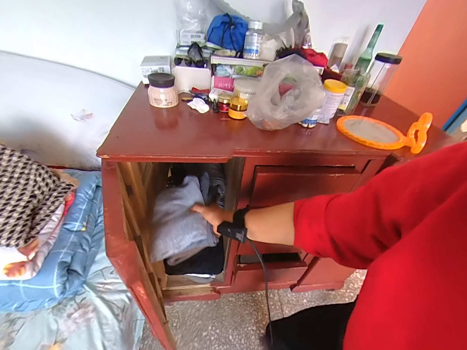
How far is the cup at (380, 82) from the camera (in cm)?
78.3
